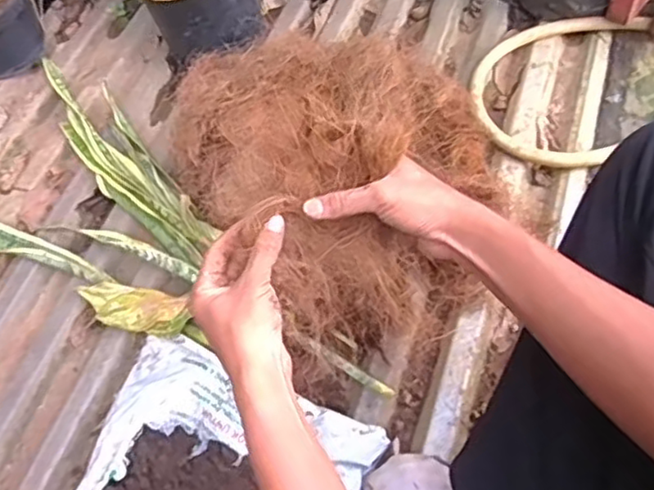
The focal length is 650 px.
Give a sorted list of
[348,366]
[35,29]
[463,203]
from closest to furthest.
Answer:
[463,203] < [348,366] < [35,29]

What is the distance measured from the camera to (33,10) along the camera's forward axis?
38.39 inches

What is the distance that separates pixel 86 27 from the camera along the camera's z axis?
3.558ft

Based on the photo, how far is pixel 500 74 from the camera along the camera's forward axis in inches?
36.82

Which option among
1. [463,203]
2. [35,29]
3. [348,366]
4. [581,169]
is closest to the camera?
[463,203]

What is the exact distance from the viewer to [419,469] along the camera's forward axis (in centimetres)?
69.4

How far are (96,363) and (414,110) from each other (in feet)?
1.65

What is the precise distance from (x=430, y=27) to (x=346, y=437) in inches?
24.68

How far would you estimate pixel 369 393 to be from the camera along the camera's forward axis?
756 mm

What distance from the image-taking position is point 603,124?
867 mm

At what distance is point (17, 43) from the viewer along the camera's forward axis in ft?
3.27

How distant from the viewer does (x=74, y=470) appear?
78.5 cm

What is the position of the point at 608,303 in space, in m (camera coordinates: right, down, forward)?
(0.190, 0.038, 0.437)

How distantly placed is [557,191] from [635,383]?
469mm

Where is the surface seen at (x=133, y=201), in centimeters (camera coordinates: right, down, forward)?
(-26.0, -6.3, 88.7)

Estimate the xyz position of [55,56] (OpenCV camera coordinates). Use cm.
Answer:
(-45.0, -31.8, 106.3)

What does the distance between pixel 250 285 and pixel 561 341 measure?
0.753 feet

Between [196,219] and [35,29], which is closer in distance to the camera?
[196,219]

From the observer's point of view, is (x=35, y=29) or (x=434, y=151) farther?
(x=35, y=29)

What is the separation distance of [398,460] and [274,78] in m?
0.47

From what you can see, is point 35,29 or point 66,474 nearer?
point 66,474

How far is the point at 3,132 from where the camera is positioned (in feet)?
3.27

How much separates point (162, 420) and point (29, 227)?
0.38 metres
